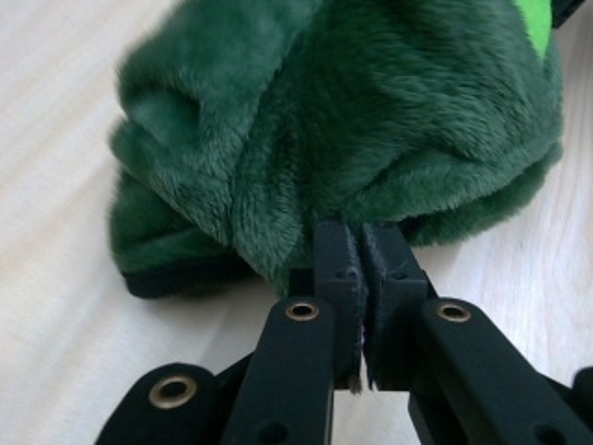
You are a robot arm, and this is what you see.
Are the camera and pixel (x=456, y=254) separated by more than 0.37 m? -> No.
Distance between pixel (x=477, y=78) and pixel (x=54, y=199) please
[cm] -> 15.1 cm.
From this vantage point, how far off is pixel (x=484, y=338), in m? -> 0.063 m.
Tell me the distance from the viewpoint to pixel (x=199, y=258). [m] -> 0.124 m.
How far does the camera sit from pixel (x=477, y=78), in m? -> 0.099 m.
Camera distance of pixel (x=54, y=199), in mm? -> 157 mm.
